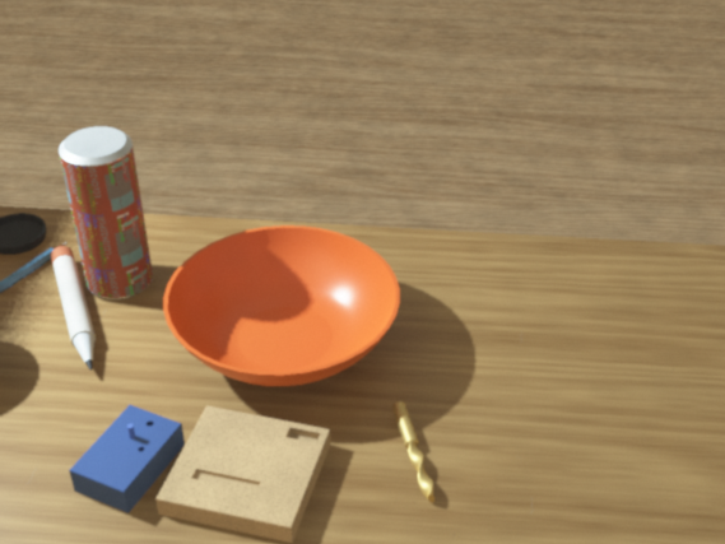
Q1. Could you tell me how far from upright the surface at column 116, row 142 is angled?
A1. Roughly 89 degrees.

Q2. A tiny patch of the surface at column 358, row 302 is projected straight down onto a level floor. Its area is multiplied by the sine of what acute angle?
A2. Roughly 49 degrees.

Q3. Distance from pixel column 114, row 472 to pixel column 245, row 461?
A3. Roughly 83 millimetres.

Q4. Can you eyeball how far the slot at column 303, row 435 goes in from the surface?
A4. Roughly 6 millimetres.

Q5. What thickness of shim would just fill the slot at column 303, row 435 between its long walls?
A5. Roughly 9 millimetres.

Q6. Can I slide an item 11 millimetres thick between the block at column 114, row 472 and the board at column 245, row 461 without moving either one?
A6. No.

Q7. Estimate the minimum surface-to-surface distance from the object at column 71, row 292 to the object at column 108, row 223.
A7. Roughly 4 millimetres.

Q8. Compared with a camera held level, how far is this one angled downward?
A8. Roughly 38 degrees.

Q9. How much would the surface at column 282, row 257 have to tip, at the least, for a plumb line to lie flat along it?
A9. Roughly 39 degrees.

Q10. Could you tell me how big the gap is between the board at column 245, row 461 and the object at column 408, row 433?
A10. Roughly 49 millimetres.

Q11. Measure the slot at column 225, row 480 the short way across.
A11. Roughly 8 millimetres.

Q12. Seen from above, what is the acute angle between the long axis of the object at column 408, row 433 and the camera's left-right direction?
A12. Roughly 77 degrees.

